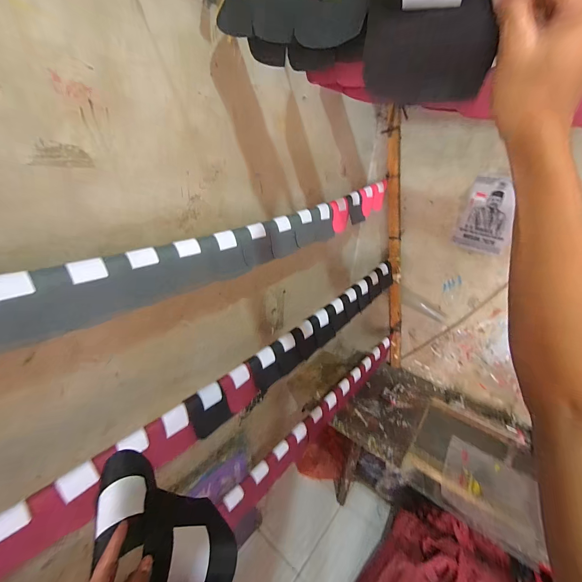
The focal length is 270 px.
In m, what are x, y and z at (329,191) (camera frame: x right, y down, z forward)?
(0.168, -0.435, 1.193)

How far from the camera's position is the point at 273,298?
3.653ft

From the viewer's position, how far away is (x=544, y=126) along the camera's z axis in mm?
212

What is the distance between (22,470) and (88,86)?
2.645 feet

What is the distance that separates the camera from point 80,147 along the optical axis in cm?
50.5

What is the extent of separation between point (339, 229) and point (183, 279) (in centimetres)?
61.3

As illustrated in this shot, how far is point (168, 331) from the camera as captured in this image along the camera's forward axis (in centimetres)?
77.9

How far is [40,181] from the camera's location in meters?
0.48

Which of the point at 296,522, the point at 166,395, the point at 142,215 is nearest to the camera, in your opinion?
the point at 142,215

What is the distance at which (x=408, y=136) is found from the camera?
1.21 m

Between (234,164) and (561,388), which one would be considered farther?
(234,164)

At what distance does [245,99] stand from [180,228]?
15.37 inches

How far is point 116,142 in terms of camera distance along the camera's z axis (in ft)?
1.79

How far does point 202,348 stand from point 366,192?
2.859 ft

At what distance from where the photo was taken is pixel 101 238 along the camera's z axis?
566 millimetres

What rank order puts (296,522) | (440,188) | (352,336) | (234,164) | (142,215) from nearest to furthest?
(142,215), (234,164), (440,188), (296,522), (352,336)

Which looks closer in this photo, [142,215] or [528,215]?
[528,215]

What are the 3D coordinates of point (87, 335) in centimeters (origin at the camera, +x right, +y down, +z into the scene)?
(-44.2, 9.7, 59.3)

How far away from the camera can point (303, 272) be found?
121.3cm

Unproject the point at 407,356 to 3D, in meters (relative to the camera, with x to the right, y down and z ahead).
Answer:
(0.648, 0.362, 1.516)

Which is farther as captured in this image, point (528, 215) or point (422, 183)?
point (422, 183)

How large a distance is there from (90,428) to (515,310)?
0.91 m

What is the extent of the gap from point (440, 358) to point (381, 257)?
598 millimetres
